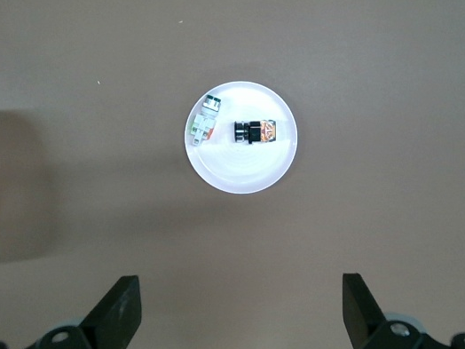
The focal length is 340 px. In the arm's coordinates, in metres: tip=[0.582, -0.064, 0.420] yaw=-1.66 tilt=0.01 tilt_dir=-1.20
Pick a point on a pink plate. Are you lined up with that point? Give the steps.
Pink plate: at (245, 174)
Going straight down, the gripper lands at: (252, 163)
Error right in the image ≈ -0.012 m
Error up in the image ≈ -0.018 m
Image right, in the arm's axes = (cos(yaw), sin(yaw)) = (cos(-1.66), sin(-1.66)) = (-0.089, -0.996)
Image up, in the arm's axes = (-sin(yaw), cos(yaw)) = (0.996, -0.089)
Move = error right × image right + error up × image up = -0.012 × (-0.089, -0.996) + (-0.018) × (0.996, -0.089) = (-0.017, 0.014) m
Target = tip + move = (0.582, -0.064) + (-0.017, 0.014) = (0.565, -0.050) m
Distance to move = √((-0.017)² + 0.014²) = 0.022 m
Lined up (within 0.02 m)? 0.022 ≥ 0.02, so no
